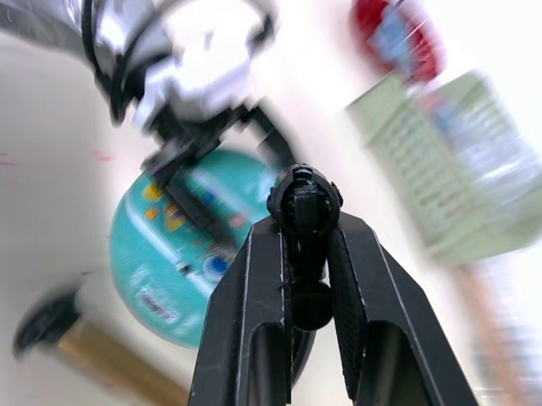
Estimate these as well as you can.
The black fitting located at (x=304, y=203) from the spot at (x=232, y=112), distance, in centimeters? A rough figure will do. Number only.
16

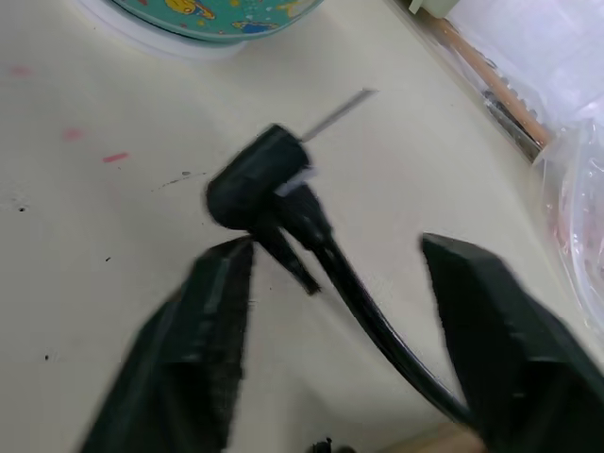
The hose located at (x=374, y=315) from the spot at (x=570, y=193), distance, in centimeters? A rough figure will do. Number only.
39

